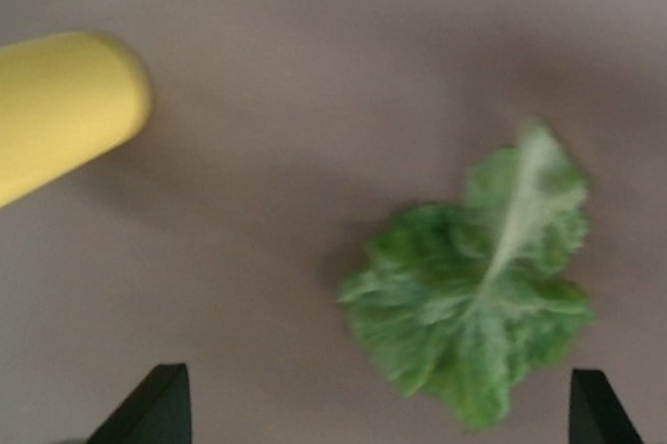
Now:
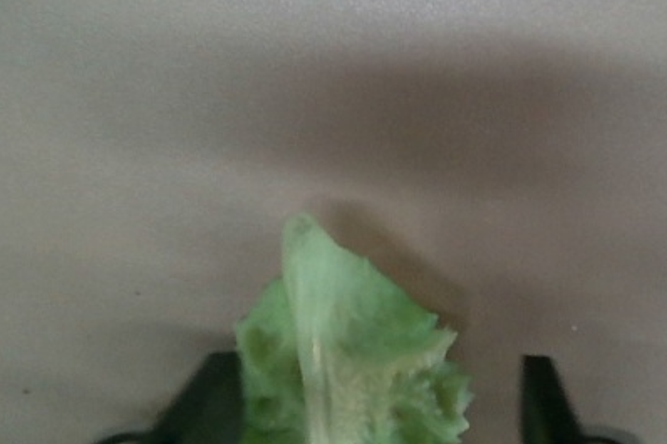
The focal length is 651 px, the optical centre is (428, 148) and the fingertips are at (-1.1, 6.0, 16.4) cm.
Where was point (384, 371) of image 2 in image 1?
[547, 205]
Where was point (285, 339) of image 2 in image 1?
[498, 179]
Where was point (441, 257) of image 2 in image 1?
[588, 154]
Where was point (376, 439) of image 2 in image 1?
[533, 239]
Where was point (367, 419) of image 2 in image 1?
[532, 228]
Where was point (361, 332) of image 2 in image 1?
[544, 181]
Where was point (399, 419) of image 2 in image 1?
[547, 232]
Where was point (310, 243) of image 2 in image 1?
[537, 133]
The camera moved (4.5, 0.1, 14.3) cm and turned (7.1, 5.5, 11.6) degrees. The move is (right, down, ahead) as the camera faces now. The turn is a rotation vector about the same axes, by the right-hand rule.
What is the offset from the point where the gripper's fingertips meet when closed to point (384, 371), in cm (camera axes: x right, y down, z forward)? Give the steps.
In image 1: (547, 205)
Lens distortion: small
With the camera's turn undone = (547, 205) rotated by (-7.1, -5.5, -11.6) degrees = (502, 267)
Shift in x = 502 - 384 = 118 px
Pixels from centre = 502 - 428 = 74 px
Depth = (focal length × move right - pixels from centre × move ahead) / shift = (651 × 4.5 - 74 × 14.3) / 118 = (2929.5 - 1058.2) / 118 = 1871.3 / 118 = 15.9 cm
Right of the camera = (x - centre x) × depth / focal length = (384 - 428) × 15.9 / 651 = -1.1 cm
Down from the camera = (y - centre y) × depth / focal length = (371 - 148) × 15.9 / 651 = 5.4 cm
From the fingertips = (right, down, depth) - fingertips = (-1.1, 5.4, 15.9) - (-1.1, 6.0, 16.4) = (0.0, -0.6, -0.5) cm
Between the fingers? yes
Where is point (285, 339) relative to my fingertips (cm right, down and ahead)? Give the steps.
In image 1: (498, 179)
Lens distortion: small
With the camera's turn undone = (498, 179) rotated by (-7.1, -5.5, -11.6) degrees = (449, 251)
Shift in x = 449 - 285 = 164 px
Pixels from centre = 449 - 428 = 21 px
Depth = (focal length × move right - pixels from centre × move ahead) / shift = (651 × 4.5 - 21 × 14.3) / 164 = (2929.5 - 300.3) / 164 = 2629.2 / 164 = 16.0 cm
Right of the camera = (x - centre x) × depth / focal length = (285 - 428) × 16.0 / 651 = -3.5 cm
Down from the camera = (y - centre y) × depth / focal length = (339 - 148) × 16.0 / 651 = 4.7 cm
From the fingertips = (right, down, depth) - fingertips = (-3.5, 4.7, 16.0) - (-1.1, 6.0, 16.4) = (-2.4, -1.3, -0.4) cm
Between the fingers? maybe
